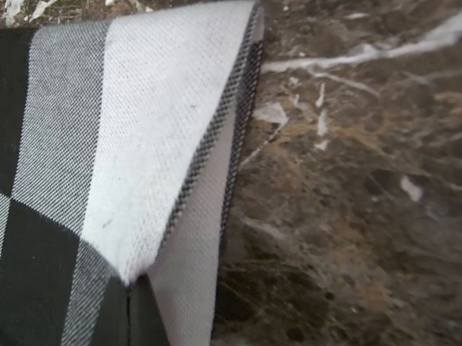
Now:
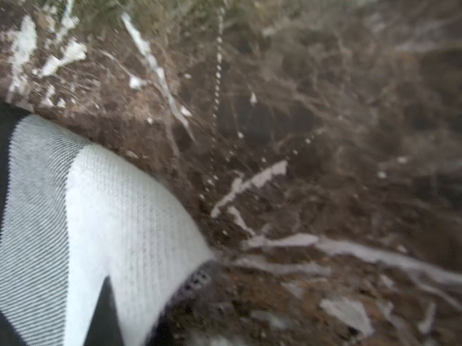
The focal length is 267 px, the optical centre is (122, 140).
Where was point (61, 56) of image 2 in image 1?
out of view
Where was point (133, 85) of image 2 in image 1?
[107, 2]
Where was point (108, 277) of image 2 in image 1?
moved
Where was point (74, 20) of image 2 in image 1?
out of view
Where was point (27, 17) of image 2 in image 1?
out of view
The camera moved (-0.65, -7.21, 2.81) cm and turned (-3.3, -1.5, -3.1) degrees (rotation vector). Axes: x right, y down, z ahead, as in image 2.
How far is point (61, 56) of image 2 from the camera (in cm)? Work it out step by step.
Same point in image 1: out of view, so can't triangulate
Estimated depth ≈ 19.5 cm
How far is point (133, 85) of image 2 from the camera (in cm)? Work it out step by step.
Same point in image 1: (107, 2)
Lens distortion: small, but non-square pixels can throw off triangulation
Estimated depth ≈ 15.6 cm
